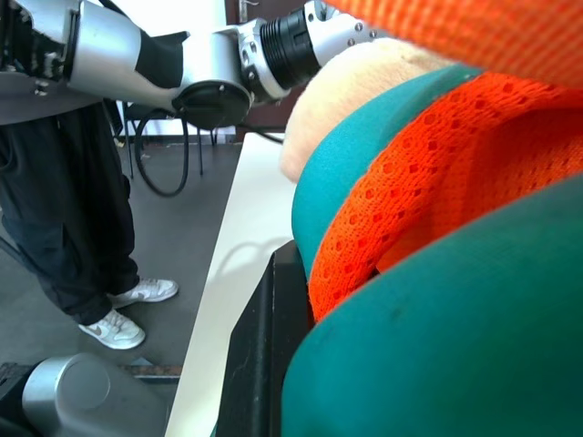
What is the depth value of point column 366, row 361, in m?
I'd estimate 0.051 meters.
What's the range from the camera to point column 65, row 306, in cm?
It's about 96.5 centimeters away.
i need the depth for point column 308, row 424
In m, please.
0.055 meters from the camera.
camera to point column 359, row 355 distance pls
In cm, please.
Roughly 5.2 centimeters.
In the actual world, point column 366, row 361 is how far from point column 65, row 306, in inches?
They're about 44.1 inches apart.
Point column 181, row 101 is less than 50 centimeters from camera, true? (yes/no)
Yes
